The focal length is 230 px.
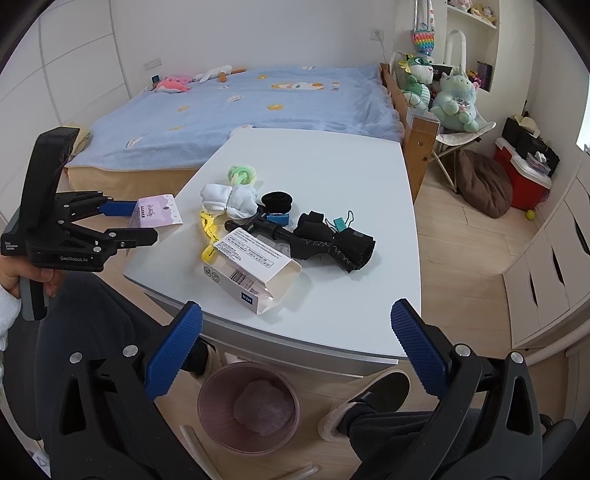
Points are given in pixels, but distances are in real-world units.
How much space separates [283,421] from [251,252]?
525mm

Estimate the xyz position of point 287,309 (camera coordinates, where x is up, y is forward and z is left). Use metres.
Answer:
(-0.063, 0.198, 0.007)

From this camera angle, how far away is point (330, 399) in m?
0.507

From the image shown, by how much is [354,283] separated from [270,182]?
0.187 m

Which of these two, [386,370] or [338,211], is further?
[386,370]

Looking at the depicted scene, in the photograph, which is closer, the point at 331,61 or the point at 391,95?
the point at 391,95

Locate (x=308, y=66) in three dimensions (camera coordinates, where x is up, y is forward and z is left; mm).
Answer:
(1152, 1191, -87)

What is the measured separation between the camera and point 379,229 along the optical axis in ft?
0.822

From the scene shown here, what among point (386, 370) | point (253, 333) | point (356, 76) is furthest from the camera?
point (356, 76)

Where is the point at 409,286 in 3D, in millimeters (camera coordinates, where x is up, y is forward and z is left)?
(-47, 202, -113)

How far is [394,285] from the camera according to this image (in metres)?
0.205

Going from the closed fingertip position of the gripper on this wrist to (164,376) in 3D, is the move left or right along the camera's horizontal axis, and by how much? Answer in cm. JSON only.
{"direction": "left", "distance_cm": 5.0}

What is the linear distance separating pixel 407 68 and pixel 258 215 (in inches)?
44.77

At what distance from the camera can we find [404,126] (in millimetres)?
488

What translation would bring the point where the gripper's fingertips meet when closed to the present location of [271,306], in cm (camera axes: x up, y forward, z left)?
(-2.4, 6.7, 2.2)

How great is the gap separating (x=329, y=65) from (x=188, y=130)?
1.095 m

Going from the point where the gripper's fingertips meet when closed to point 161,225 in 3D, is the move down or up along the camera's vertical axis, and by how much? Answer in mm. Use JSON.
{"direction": "up", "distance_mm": 50}

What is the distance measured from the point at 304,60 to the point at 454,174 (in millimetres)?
1185

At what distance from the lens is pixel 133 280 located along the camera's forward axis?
22.5 centimetres

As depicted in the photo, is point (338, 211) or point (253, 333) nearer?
point (253, 333)

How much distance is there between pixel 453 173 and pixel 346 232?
1233mm

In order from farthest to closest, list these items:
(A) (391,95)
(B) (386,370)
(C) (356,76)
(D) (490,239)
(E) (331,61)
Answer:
1. (E) (331,61)
2. (C) (356,76)
3. (D) (490,239)
4. (A) (391,95)
5. (B) (386,370)

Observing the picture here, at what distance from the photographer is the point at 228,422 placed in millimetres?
395

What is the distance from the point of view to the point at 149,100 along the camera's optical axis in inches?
44.34

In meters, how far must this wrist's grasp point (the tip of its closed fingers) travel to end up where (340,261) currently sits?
0.088

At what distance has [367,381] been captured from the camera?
0.530m

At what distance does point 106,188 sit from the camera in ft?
2.641
